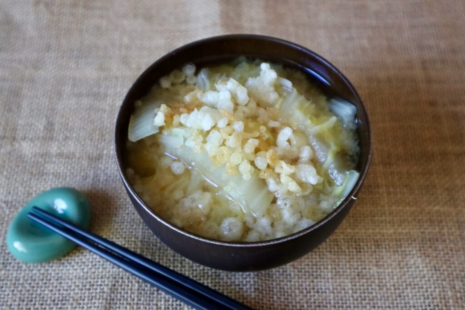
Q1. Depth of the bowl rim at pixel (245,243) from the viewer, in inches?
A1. 10.3 inches

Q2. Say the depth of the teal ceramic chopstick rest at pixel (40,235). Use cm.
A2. 31.5 centimeters

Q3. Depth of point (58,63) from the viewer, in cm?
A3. 38.7 centimeters

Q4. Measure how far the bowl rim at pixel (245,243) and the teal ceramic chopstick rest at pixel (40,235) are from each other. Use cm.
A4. 11.3 centimeters

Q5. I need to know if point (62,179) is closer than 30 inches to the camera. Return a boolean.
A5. true

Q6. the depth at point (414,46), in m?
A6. 0.395 meters

